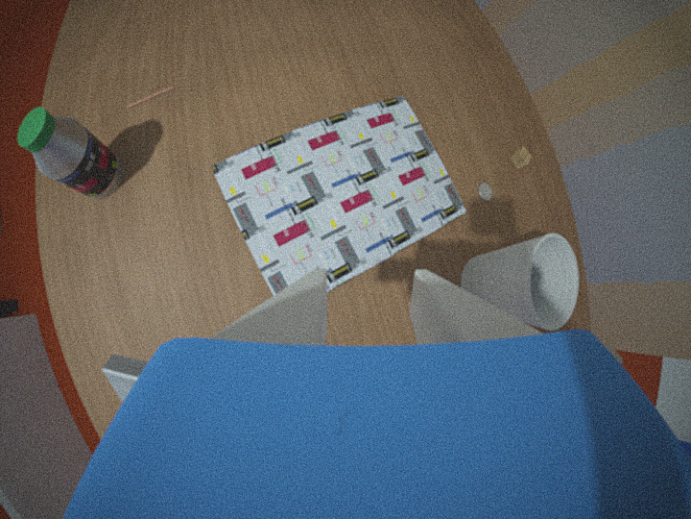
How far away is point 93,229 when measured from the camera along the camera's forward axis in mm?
208

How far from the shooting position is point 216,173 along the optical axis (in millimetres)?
235

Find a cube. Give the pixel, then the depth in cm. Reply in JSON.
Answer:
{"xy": [521, 157], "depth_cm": 32.1}

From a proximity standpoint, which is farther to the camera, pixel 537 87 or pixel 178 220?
pixel 537 87

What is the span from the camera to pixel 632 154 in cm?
31.3

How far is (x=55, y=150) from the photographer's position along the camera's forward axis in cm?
12.2

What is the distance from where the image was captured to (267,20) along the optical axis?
0.262m

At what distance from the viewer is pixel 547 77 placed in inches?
16.58

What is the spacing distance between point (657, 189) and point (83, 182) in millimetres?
765

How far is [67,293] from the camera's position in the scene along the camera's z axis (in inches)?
7.73

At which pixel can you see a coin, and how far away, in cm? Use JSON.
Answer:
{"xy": [485, 191], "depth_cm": 31.7}

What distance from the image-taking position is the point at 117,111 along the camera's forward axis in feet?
0.709

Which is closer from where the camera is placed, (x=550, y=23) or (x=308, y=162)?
(x=308, y=162)

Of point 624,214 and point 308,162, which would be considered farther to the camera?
point 624,214

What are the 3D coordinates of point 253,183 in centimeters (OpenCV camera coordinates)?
(-8.1, -6.7, 24.4)

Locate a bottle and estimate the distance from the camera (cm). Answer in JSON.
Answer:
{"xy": [70, 154], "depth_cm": 13.5}

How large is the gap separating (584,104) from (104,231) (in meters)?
0.757

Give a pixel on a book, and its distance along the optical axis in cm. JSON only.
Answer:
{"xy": [339, 193], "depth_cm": 26.3}

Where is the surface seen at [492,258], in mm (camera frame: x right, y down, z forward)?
(142, -1, 258)

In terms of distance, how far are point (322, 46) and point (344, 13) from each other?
0.078 meters

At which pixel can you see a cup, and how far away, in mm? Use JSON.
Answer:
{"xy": [512, 281], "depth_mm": 215}

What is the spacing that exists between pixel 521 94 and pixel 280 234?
0.435 meters
